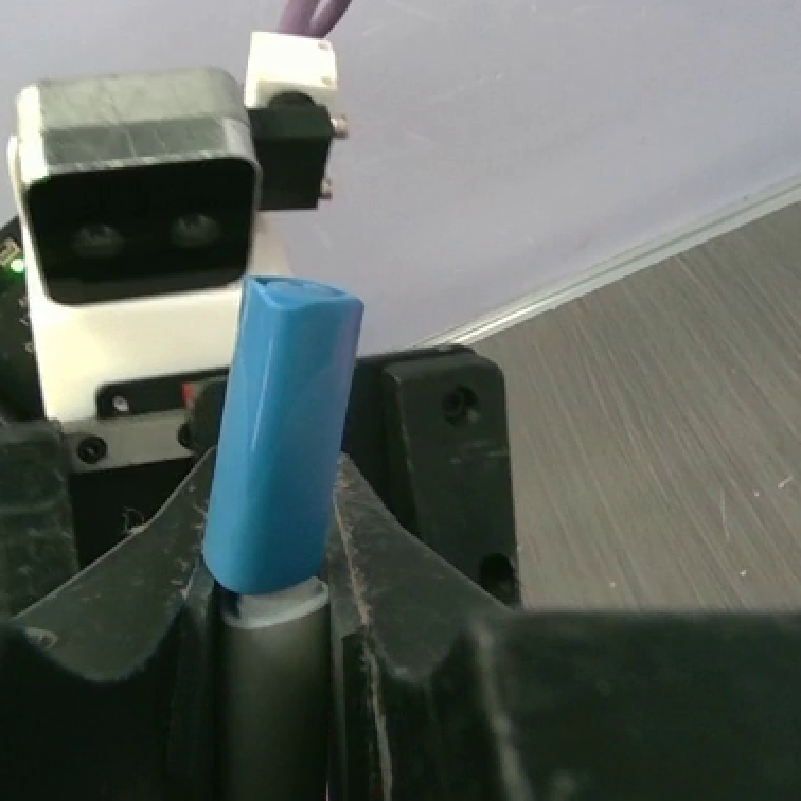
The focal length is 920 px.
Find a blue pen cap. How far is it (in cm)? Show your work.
Position in the image: (268, 520)
Opposite edges: (257, 592), (306, 280)
Size in the image = √((306 − 257)² + (592 − 280)²) = 316 px
Physical size ≈ 3.2 cm
Depth = focal length × physical size / size in the image = 920 × 3.2 / 316 = 9.3 cm
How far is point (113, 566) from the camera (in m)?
0.095
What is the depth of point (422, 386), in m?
0.177
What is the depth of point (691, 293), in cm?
69.6
